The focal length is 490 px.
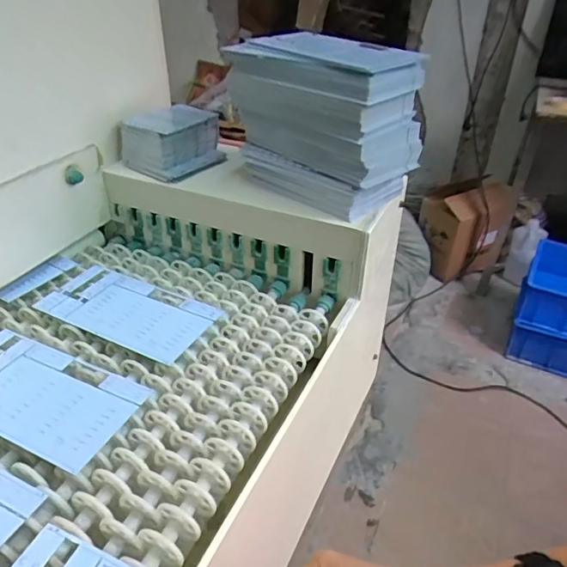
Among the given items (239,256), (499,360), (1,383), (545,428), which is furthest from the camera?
(499,360)

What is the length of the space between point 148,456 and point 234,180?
396 mm

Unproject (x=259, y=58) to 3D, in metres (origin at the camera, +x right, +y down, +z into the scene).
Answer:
(-0.030, -0.275, 0.605)

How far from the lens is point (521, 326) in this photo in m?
1.69

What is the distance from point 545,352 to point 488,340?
21.4 centimetres

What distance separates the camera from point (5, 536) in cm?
38.1

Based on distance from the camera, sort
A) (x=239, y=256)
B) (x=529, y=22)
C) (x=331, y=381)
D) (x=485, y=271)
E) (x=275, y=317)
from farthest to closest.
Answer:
(x=485, y=271) → (x=529, y=22) → (x=331, y=381) → (x=239, y=256) → (x=275, y=317)

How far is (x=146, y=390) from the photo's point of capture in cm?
50.1

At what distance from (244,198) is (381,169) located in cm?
18.5

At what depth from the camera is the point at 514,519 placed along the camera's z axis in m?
1.34

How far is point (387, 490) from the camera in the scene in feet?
4.63

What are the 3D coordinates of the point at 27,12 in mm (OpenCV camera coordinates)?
(-354, -376, 685)

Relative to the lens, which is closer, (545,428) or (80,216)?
(80,216)

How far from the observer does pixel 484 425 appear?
5.149 feet

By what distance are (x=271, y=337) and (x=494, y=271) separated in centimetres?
169.3

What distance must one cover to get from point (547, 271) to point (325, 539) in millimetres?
1091

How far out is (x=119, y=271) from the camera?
69.5cm

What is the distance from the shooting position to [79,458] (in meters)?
0.44

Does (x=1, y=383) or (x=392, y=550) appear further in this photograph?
(x=392, y=550)

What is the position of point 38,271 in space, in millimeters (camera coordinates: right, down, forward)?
(-341, -16, 686)

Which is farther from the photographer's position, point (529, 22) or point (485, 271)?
point (485, 271)

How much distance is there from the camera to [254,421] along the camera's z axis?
1.630 ft

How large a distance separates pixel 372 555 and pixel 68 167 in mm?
1127
